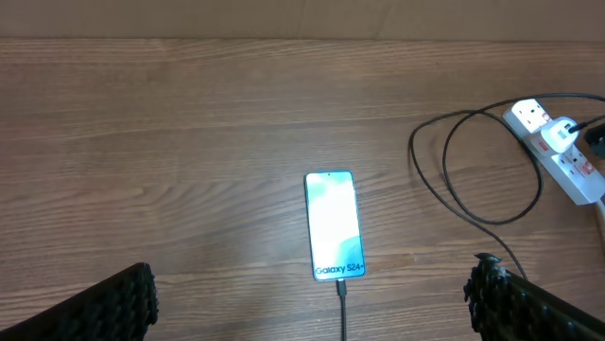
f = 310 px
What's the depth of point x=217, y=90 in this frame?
approximately 19.6 inches

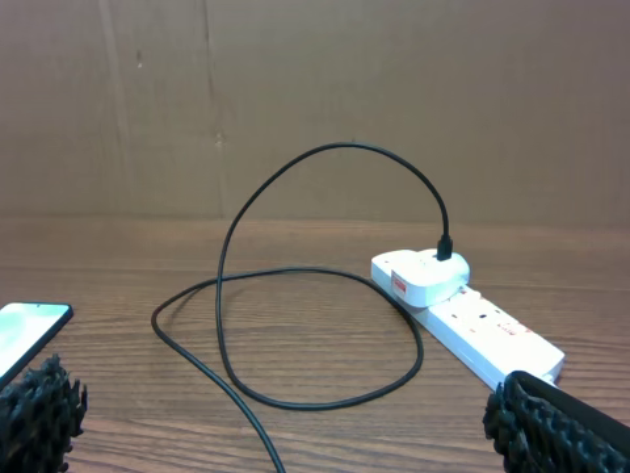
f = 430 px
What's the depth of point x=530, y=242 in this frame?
approximately 22.4 inches

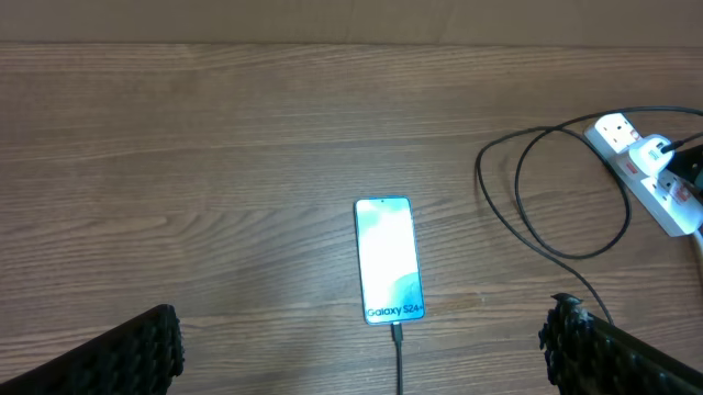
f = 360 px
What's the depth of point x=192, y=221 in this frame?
approximately 17.3 inches

